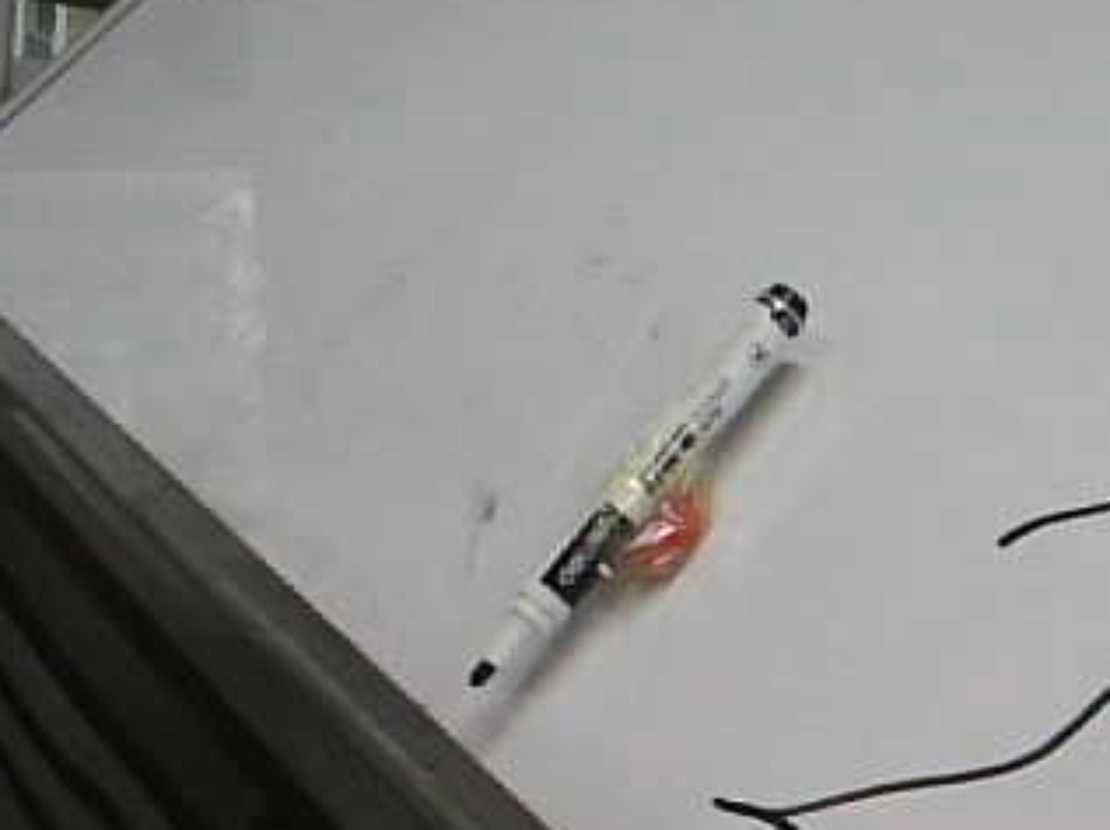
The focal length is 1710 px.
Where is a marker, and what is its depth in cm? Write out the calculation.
Location: (747, 358)
Edge pixels: (475, 684), (797, 296)
Size in pixels = sqrt((797 - 475)^2 + (684 - 296)^2) = 504 px
Real size: about 13.5 cm
Distance from the camera = focal length * real size / size in pixels = 1710 * 13.5 / 504 = 45.8 cm
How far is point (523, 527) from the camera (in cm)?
49.7
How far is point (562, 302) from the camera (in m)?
0.554
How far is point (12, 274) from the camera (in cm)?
76.6
